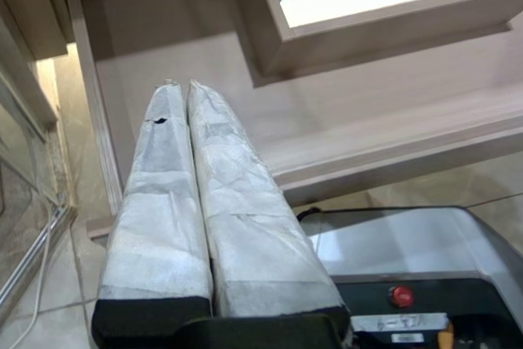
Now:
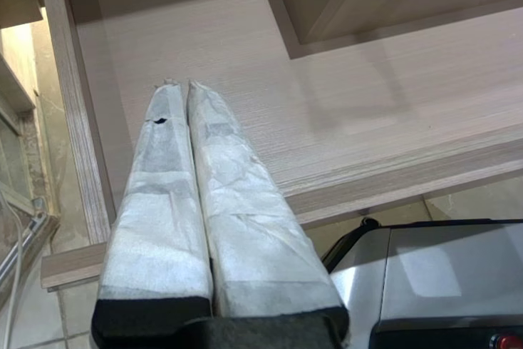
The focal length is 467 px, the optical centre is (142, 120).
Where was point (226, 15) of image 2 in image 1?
[208, 54]
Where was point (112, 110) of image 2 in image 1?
[122, 125]
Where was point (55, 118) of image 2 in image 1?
[73, 128]
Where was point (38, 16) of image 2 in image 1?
[64, 51]
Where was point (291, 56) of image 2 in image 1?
[255, 86]
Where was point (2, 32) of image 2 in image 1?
[37, 63]
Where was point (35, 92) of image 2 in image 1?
[57, 107]
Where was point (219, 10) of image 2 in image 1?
[202, 50]
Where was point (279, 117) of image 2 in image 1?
[245, 131]
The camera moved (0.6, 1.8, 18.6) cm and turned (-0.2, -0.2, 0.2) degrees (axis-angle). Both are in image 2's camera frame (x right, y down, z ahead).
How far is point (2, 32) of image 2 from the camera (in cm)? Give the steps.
Match in image 1: (37, 63)
Lens distortion: small
Without the rotation = (37, 63) rotated by (0.2, 0.2, -0.2) degrees = (38, 62)
Disparity in x = 38 - 2 = 36 px
Pixels from centre = 38 - 142 = -104 px
Depth = (focal length * move right - pixels from centre * move ahead) / disparity = (467 * 0.6 - (-104) * 18.6) / 36 = (280.2 - (-1934.4)) / 36 = 2214.6 / 36 = 61.5 cm
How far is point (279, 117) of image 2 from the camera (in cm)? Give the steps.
Match in image 1: (245, 131)
Lens distortion: small
Without the rotation = (245, 131) rotated by (0.2, 0.2, -0.2) degrees = (247, 129)
Disparity in x = 247 - 279 = -32 px
Pixels from centre = 247 - 142 = 105 px
Depth = (focal length * move right - pixels from centre * move ahead) / disparity = (467 * 0.6 - 105 * 18.6) / (-32) = (280.2 - 1953) / (-32) = -1672.8 / (-32) = 52.3 cm
